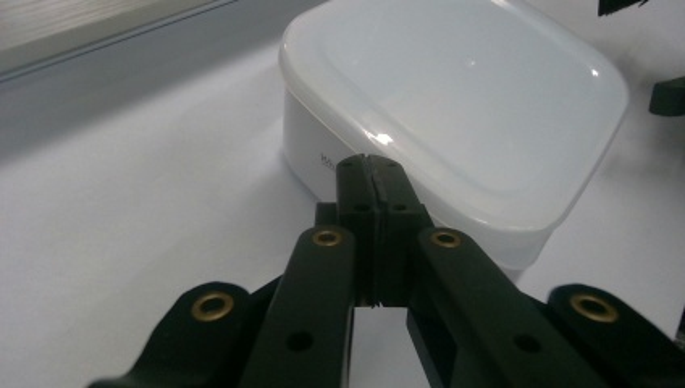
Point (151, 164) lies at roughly 15.7 centimeters from the camera.
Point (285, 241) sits 15.1 centimeters from the camera.
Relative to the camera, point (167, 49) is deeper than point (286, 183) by 2.8 centimeters.
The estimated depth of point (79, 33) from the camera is 17.1 centimeters.
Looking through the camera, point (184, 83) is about 18.4 centimeters away.
